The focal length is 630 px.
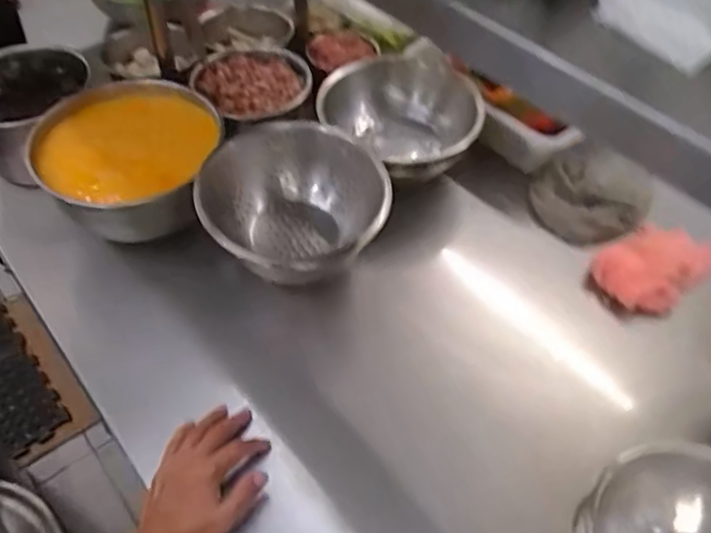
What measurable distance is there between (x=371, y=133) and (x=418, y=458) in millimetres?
485

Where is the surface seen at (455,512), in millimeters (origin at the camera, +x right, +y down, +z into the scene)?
(125, 309, 793)

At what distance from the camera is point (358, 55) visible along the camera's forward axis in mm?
984

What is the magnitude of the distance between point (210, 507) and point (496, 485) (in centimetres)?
37.0

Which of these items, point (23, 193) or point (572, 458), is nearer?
point (572, 458)

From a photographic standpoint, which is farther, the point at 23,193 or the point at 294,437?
the point at 23,193

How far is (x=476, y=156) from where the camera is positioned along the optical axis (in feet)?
3.034

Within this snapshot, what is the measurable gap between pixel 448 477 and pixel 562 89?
20.79 inches

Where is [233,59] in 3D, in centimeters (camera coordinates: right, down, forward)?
(-18.7, -31.5, 95.2)

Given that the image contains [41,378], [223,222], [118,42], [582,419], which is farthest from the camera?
[41,378]

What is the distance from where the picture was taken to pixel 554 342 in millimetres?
767

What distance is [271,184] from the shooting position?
0.842m

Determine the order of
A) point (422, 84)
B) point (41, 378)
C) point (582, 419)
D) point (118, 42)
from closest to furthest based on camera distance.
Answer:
1. point (582, 419)
2. point (422, 84)
3. point (118, 42)
4. point (41, 378)

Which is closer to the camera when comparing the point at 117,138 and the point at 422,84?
the point at 117,138

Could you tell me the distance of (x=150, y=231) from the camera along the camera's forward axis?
808mm

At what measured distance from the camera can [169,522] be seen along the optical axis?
0.586 metres

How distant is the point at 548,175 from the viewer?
93.4 centimetres

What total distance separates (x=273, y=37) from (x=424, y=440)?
733 mm

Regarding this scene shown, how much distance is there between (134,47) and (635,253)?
2.763 feet

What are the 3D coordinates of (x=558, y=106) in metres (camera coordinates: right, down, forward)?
(0.278, -0.219, 0.869)

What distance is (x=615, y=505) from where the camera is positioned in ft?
1.853

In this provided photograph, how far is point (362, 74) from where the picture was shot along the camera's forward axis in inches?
36.61

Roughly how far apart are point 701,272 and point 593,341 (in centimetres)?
15.9
